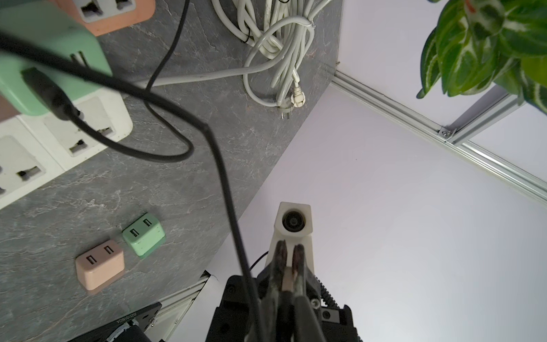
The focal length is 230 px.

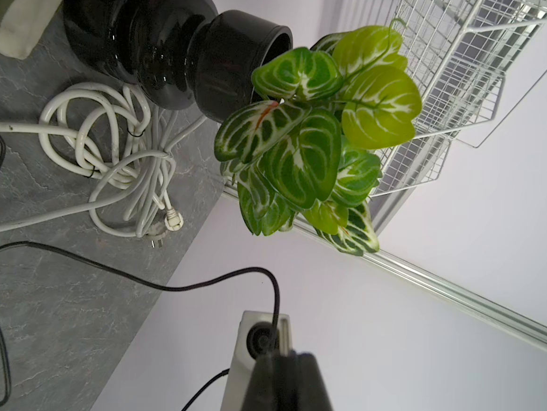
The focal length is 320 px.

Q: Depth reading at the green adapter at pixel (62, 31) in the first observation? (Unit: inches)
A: 3.9 in
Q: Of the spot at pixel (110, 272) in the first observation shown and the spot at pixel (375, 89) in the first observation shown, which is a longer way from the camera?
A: The spot at pixel (375, 89) in the first observation shown
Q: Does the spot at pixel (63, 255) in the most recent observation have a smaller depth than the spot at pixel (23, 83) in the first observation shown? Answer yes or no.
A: No
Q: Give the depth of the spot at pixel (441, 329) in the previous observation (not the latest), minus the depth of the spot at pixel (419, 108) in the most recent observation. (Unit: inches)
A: 17.6 in
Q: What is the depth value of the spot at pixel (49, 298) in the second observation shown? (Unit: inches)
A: 15.1 in
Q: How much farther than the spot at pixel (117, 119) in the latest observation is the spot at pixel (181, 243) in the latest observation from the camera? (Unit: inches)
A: 13.5 in
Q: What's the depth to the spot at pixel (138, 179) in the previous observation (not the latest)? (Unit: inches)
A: 10.7 in
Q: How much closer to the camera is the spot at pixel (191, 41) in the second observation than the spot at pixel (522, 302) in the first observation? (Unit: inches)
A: 12.4 in
